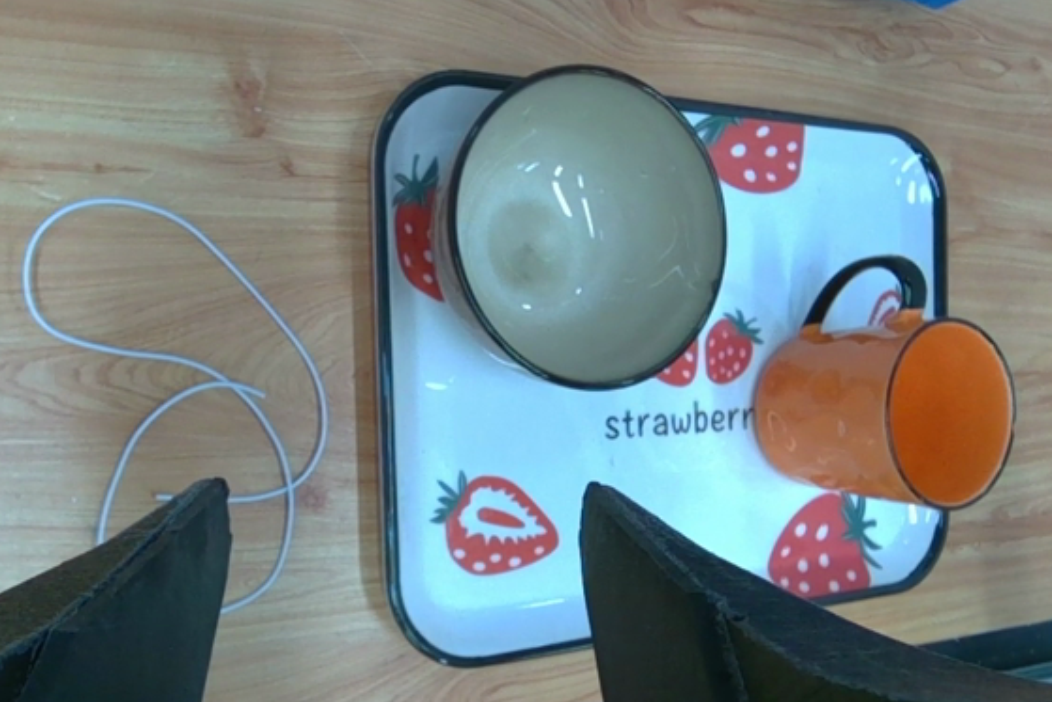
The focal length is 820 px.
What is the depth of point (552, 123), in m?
0.340
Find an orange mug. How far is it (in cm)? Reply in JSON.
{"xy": [883, 401], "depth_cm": 36.0}
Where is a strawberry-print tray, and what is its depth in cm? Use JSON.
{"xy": [499, 441], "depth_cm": 38.4}
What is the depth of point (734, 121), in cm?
41.9
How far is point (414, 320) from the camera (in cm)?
36.6
